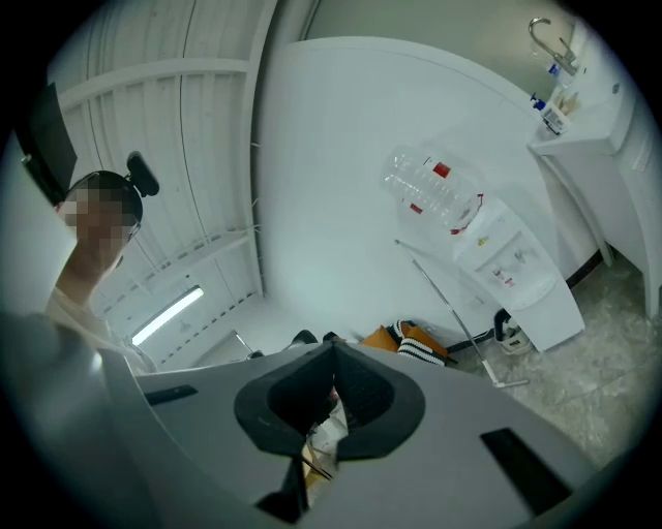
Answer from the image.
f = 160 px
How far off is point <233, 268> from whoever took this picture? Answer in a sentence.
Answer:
Measured from the camera, point <233, 268> is 242 cm away.
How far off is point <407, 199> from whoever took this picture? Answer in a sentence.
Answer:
Measured from the camera, point <407, 199> is 63 cm away.
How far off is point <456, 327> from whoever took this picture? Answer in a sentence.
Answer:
Measured from the camera, point <456, 327> is 100 cm away.
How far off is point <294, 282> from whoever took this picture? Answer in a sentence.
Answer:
Measured from the camera, point <294, 282> is 227 cm away.
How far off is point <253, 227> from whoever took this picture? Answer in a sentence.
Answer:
Measured from the camera, point <253, 227> is 203 cm away.
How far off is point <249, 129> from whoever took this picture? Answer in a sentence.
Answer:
Measured from the camera, point <249, 129> is 110 cm away.
